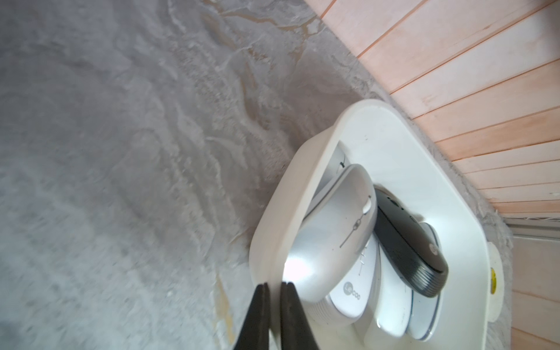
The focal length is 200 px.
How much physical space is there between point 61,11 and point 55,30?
12mm

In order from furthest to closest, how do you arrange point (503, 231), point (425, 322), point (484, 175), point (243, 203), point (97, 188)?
point (503, 231)
point (484, 175)
point (425, 322)
point (243, 203)
point (97, 188)

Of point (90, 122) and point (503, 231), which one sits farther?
point (503, 231)

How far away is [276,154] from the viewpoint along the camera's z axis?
0.567 ft

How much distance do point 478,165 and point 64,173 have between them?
19.79 inches

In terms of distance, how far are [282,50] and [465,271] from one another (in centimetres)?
27.4

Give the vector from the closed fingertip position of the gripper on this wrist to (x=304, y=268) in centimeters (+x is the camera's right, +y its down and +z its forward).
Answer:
(1.8, 0.2, 2.8)

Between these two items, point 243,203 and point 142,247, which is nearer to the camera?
point 142,247

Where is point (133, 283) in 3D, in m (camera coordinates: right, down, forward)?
(-0.086, 0.059, 0.119)

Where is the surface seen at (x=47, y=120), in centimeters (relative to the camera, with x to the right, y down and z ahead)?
(-12.5, -3.0, 10.8)

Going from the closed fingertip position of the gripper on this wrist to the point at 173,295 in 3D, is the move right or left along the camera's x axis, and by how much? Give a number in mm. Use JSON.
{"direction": "left", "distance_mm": 66}

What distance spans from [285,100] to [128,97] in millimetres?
119

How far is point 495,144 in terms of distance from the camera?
0.28 metres

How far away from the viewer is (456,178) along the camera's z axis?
335 millimetres

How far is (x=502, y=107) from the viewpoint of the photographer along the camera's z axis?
238 millimetres

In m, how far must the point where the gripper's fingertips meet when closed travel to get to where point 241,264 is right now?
0.06

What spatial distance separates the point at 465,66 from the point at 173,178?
0.31 metres

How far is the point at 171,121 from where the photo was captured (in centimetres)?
13.6

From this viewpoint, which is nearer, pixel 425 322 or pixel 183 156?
pixel 183 156

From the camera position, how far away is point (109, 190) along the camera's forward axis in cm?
11.8

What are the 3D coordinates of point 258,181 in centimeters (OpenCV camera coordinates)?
(-1.4, 0.2, 16.2)

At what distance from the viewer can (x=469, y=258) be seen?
19.9 centimetres

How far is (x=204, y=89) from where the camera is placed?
148mm

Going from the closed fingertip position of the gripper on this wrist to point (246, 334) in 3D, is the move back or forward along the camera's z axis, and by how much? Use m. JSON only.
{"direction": "back", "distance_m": 0.032}

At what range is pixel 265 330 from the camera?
6.6 centimetres

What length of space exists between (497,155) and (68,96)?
0.49 m

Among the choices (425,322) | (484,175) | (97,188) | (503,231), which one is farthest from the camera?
(503,231)
